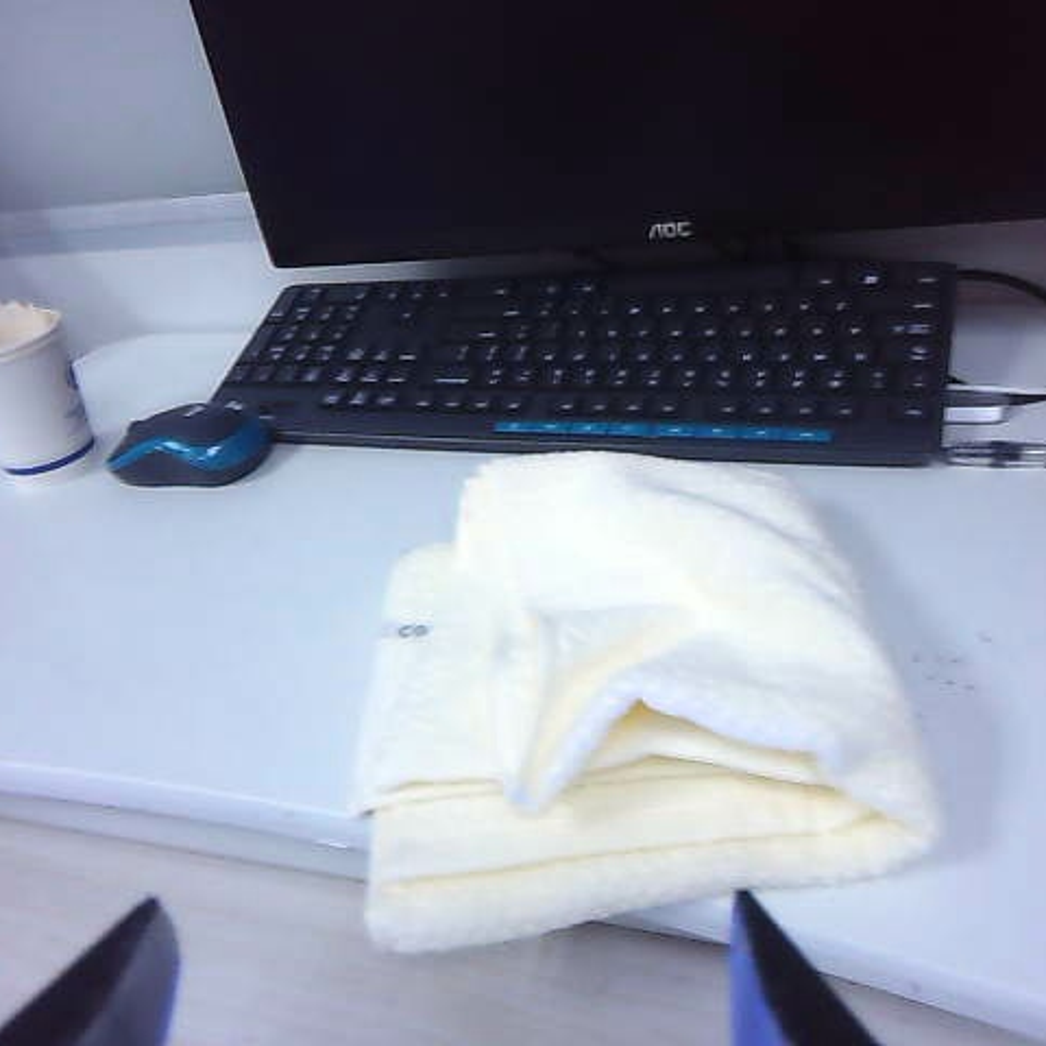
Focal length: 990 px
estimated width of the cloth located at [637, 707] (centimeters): 18.1
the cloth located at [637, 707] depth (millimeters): 310
